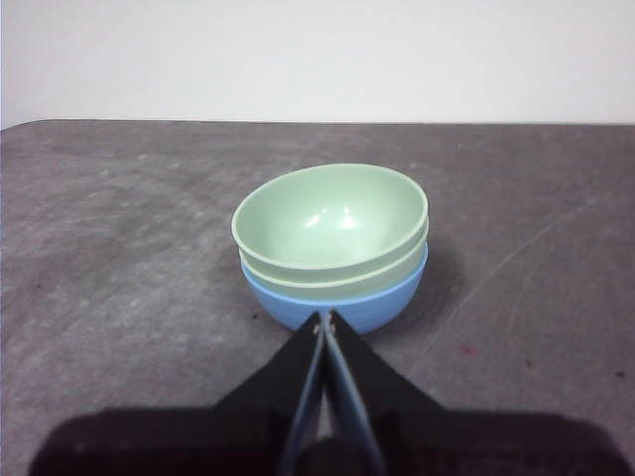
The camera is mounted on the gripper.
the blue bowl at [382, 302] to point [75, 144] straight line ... 28.6 in
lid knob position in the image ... can't see any lid knob
